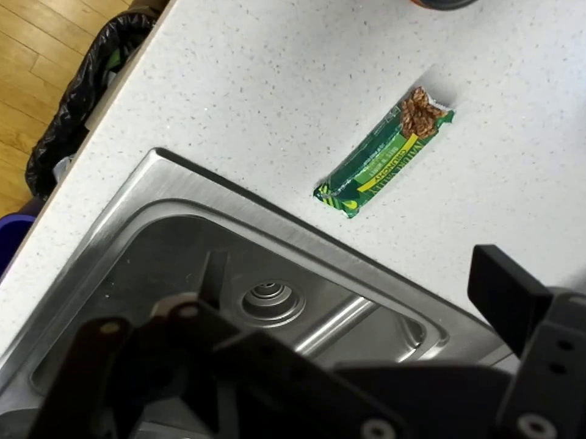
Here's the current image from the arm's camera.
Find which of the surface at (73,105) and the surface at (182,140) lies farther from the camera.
the surface at (73,105)
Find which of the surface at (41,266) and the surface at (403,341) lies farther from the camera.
the surface at (403,341)
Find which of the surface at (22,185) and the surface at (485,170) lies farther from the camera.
the surface at (22,185)
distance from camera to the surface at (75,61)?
113.5 cm
